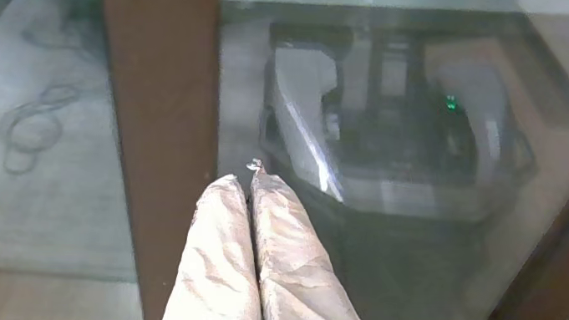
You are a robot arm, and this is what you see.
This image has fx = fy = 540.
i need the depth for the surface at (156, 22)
approx. 14.6 in
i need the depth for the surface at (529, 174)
approx. 23.1 in
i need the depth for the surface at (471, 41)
approx. 19.0 in
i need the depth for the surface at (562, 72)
approx. 20.2 in
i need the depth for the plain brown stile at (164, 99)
approx. 16.2 in
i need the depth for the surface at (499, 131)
approx. 21.5 in
